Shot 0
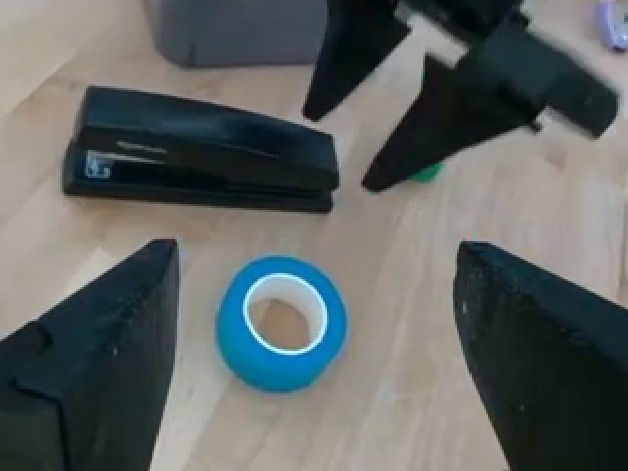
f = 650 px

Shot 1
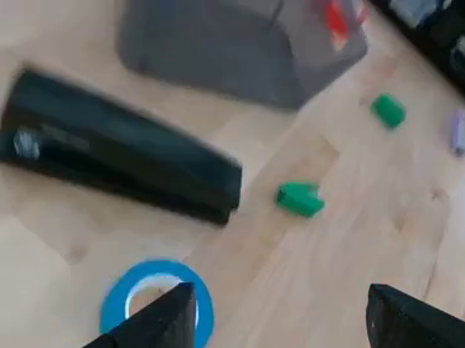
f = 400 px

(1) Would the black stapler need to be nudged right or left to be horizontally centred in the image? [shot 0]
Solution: Right
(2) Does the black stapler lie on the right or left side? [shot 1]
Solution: Left
